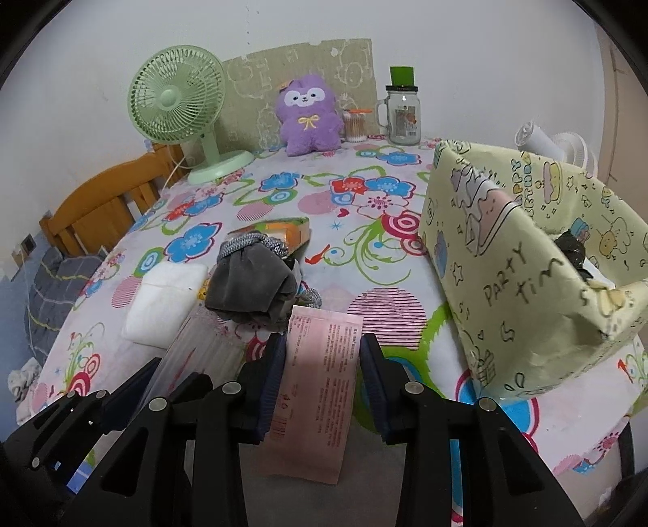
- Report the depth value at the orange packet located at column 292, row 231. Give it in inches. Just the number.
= 7.7
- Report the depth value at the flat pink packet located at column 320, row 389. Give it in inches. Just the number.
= 4.4
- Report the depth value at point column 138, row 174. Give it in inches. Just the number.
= 22.5
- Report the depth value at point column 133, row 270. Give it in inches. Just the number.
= 10.6
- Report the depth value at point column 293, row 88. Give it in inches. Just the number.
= 17.9
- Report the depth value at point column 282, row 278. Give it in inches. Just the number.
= 5.3
